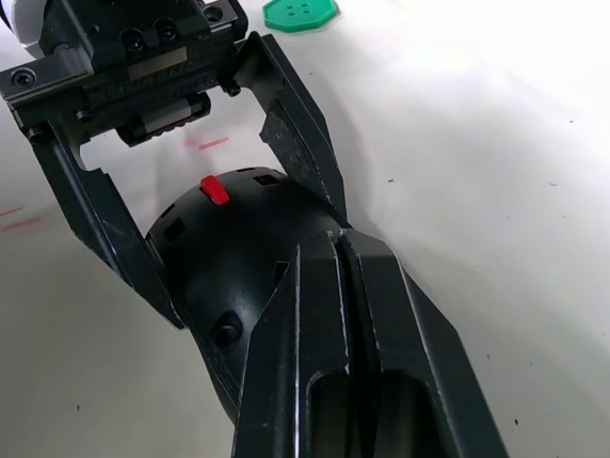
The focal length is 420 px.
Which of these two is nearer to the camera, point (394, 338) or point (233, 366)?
point (394, 338)

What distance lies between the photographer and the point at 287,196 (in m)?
0.140

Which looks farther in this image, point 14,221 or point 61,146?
point 14,221

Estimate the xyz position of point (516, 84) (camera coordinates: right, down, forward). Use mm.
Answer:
(111, -76, 218)

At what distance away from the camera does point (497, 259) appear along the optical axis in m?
0.153

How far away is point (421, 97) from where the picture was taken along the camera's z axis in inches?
8.54

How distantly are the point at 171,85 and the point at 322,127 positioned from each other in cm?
5.5

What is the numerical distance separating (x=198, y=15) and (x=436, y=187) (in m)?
0.113

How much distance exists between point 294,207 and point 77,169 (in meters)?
0.065

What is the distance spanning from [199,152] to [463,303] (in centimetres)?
13.7

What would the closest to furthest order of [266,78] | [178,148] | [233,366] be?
[233,366] < [266,78] < [178,148]

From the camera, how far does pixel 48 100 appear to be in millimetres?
117

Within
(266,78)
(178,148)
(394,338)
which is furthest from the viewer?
(178,148)

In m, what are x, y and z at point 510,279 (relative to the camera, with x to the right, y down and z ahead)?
(0.072, 0.017, 0.148)

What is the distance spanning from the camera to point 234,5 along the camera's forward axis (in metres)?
0.138

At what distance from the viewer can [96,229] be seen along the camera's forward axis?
116 mm

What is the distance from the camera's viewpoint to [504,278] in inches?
5.83

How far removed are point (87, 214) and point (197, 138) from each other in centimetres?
10.2

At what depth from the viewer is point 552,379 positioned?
126 millimetres

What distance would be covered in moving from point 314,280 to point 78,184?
0.082 meters

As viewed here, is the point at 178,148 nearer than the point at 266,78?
No

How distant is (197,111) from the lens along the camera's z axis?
0.165 meters

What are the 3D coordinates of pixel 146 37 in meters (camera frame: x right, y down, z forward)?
(-0.045, -0.055, 0.117)
